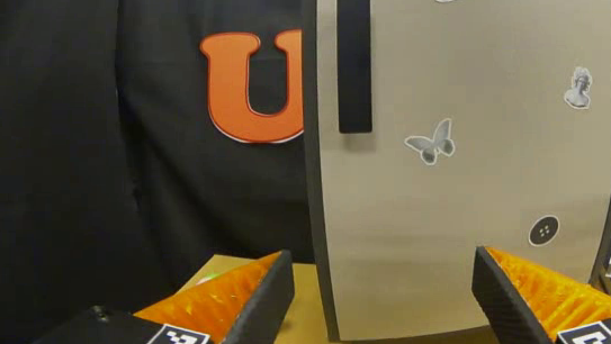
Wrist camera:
the cabinet seen at (x=463, y=73) distance from viewpoint: 326 mm
viewer distance to the spot at pixel (x=446, y=66): 326 mm
closest to lens, the spot at pixel (x=156, y=287) or the spot at pixel (x=493, y=108): The spot at pixel (x=493, y=108)
the spot at pixel (x=473, y=53) depth: 318 mm
the spot at pixel (x=482, y=120) camera range: 340 mm
